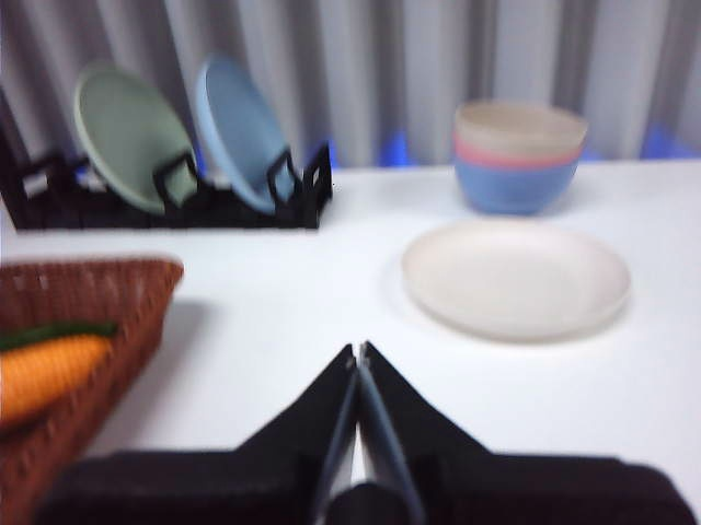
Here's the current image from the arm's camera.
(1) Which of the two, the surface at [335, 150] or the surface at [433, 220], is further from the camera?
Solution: The surface at [335, 150].
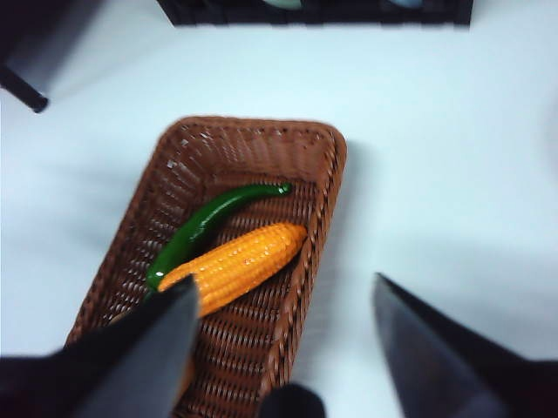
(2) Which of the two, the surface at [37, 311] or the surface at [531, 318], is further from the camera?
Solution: The surface at [37, 311].
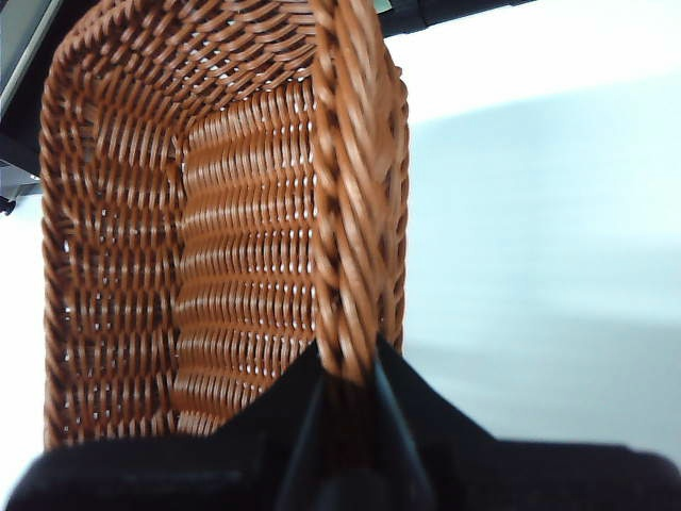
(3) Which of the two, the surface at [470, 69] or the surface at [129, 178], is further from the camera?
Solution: The surface at [470, 69].
